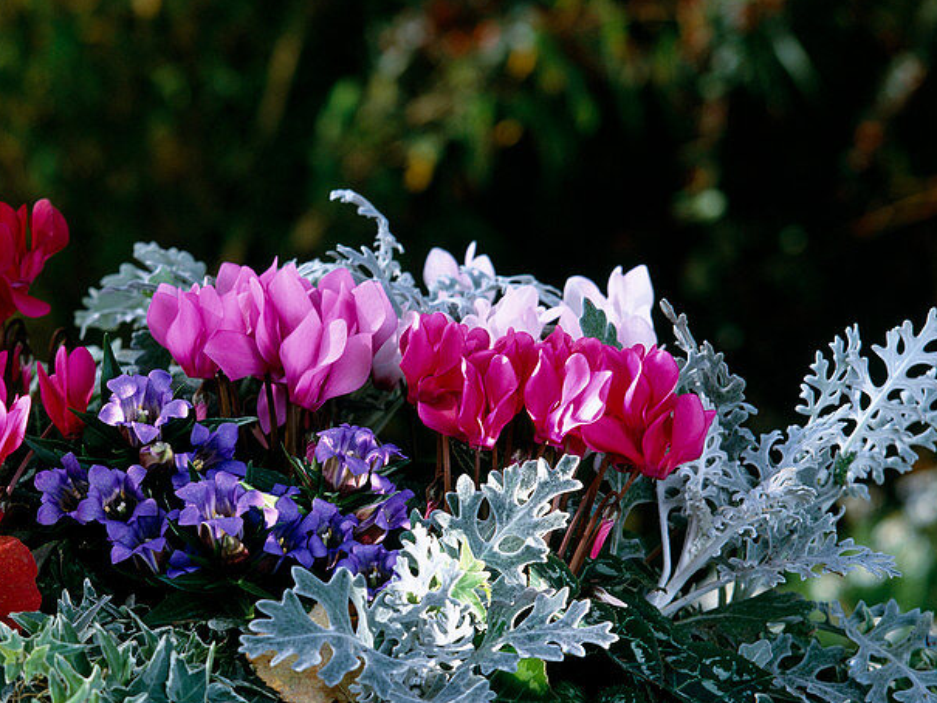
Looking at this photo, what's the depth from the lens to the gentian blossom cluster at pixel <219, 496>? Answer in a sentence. Its depth is about 0.914 m.
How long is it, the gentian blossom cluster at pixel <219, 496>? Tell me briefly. Around 0.148 m long.
